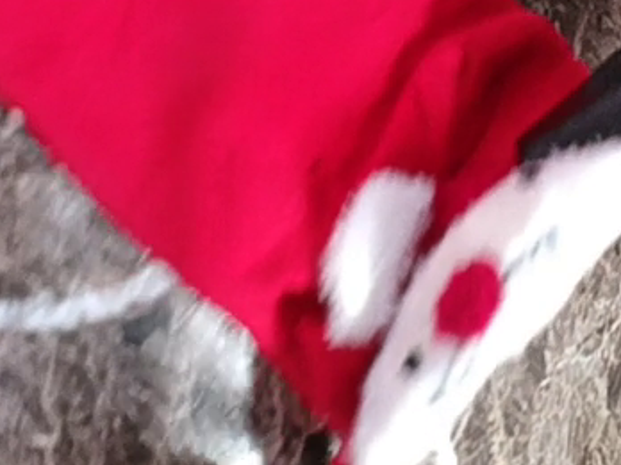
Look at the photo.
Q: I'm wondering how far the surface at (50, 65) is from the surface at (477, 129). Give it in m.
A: A string stretched from the surface at (477, 129) to the surface at (50, 65) would measure 0.066 m.
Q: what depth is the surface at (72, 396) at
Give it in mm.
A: Seen from the camera, the surface at (72, 396) lies at a depth of 85 mm.
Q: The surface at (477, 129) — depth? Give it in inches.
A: Looking through the camera, the surface at (477, 129) is about 3.8 in away.
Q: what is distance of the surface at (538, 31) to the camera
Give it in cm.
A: Seen from the camera, the surface at (538, 31) lies at a depth of 9.8 cm.
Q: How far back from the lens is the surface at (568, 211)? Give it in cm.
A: Along the camera's viewing axis, the surface at (568, 211) is 7.6 cm out.
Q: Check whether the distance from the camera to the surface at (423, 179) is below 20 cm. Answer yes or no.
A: Yes.
